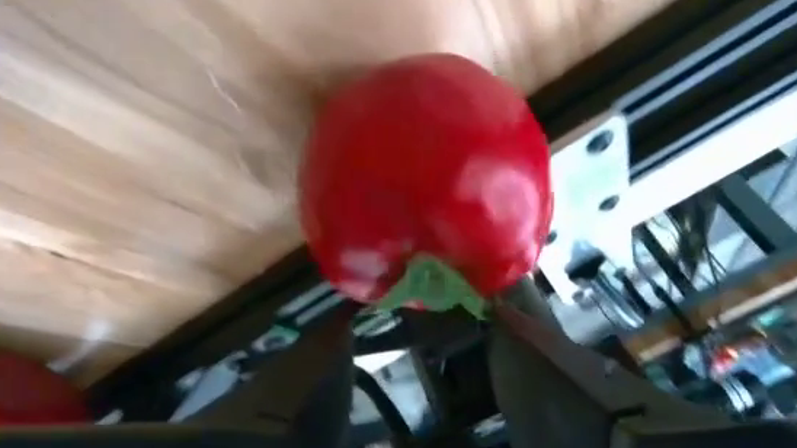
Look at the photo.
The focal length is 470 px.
How far should you strafe to line up with the red tomato at (x=426, y=184)? Answer in a sentence.
=> The side offset from the fingertips to the red tomato at (x=426, y=184) works out to 2 mm left.
How far the fingers are from the green calyx at (x=432, y=287)? Answer in a sentence.
=> Measured at the fingertips, my distance to the green calyx at (x=432, y=287) is 18 mm.
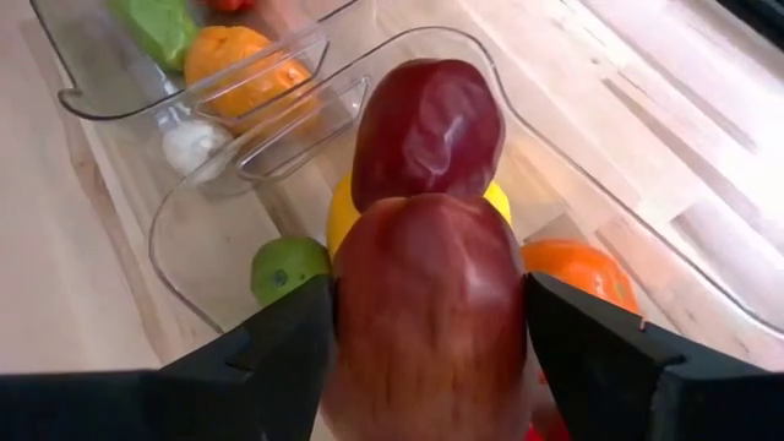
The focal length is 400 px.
How far should you strafe to line up with the fruit tub at (x=222, y=214)? Answer in a sentence.
=> The side offset from the fingertips to the fruit tub at (x=222, y=214) works out to 132 mm left.
How far the fingers are from the red apple at (x=431, y=124)? Answer in a sentence.
=> Measured at the fingertips, my distance to the red apple at (x=431, y=124) is 75 mm.
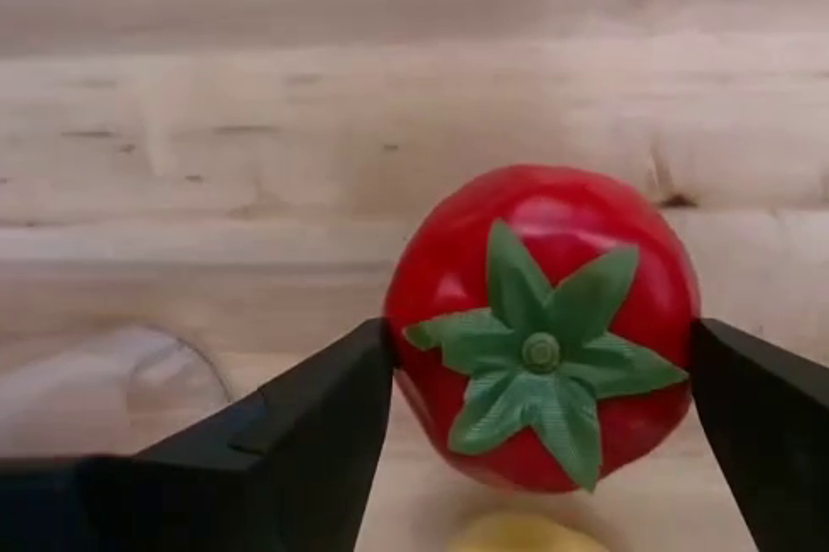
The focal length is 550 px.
How far should you strafe to line up with the green calyx at (x=545, y=363)? Answer in a sentence.
=> The side offset from the fingertips to the green calyx at (x=545, y=363) works out to 2 mm left.
How far the fingers are from the tomato at (x=542, y=297)? Answer in a sentence.
=> Measured at the fingertips, my distance to the tomato at (x=542, y=297) is 18 mm.
